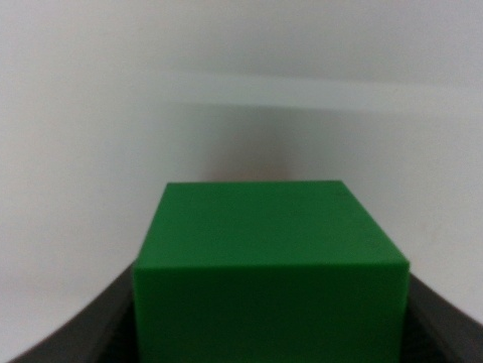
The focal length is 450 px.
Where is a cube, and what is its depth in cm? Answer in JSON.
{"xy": [272, 267], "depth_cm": 9.2}
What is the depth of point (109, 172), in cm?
22.0
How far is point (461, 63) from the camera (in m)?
0.221
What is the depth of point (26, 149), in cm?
22.0
